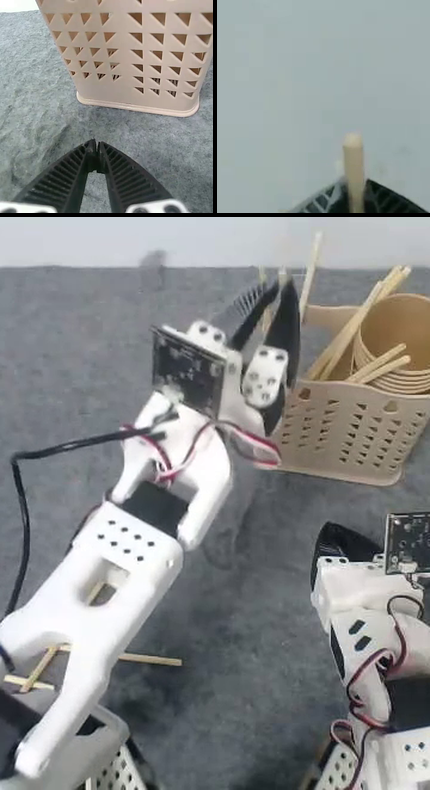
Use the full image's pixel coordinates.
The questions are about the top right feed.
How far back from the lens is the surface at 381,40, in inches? About 15.9 in.
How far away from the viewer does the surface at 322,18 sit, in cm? About 37.8 cm.
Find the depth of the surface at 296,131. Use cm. About 39.4 cm.
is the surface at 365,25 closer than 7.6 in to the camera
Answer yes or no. No.
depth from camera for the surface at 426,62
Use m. About 0.430 m.
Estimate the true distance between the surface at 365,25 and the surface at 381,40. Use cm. About 2.3 cm.
